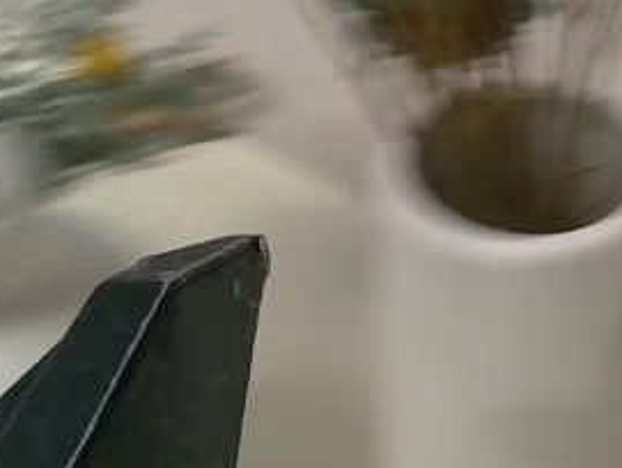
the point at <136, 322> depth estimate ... 7.4 cm
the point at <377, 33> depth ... 19.2 cm
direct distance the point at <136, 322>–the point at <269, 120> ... 38.6 cm
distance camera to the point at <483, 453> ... 19.8 cm
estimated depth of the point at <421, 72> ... 19.6 cm
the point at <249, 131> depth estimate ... 45.1 cm
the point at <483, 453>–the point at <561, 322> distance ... 4.2 cm
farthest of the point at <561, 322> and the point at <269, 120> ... the point at <269, 120>
